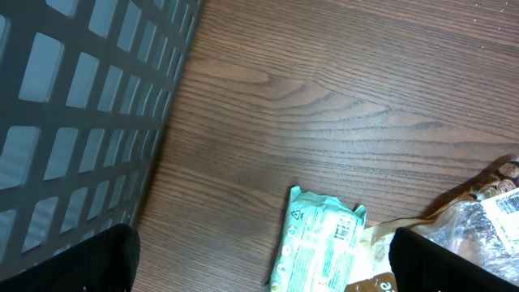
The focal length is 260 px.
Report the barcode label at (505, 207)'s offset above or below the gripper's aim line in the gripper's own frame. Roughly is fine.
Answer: For the arm to point straight at the barcode label at (505, 207), its up/down shift in gripper coordinates is 0.08m down.
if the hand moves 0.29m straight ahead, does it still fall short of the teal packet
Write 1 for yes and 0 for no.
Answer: 0
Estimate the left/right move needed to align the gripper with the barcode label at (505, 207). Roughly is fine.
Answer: 0.22m right to line up with the barcode label at (505, 207).
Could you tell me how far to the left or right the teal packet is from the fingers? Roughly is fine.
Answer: Around 0.06m right.
